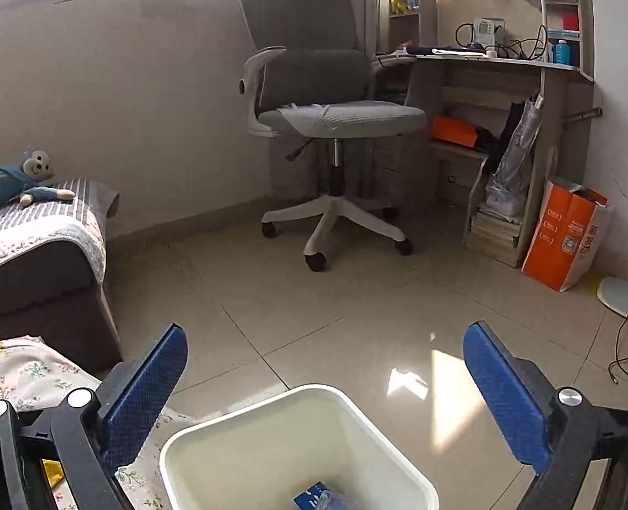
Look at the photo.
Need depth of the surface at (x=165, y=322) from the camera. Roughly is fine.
~86 centimetres.

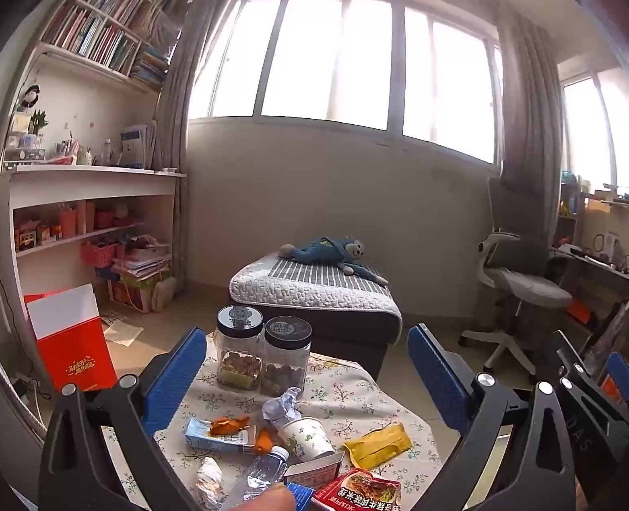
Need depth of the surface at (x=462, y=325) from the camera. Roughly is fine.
~137 centimetres.

